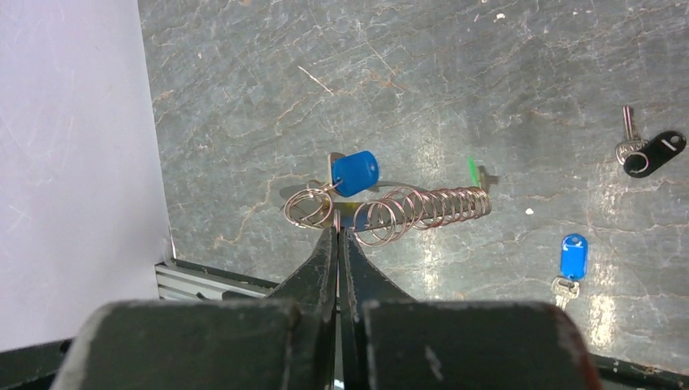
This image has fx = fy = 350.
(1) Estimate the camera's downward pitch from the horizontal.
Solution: 58 deg
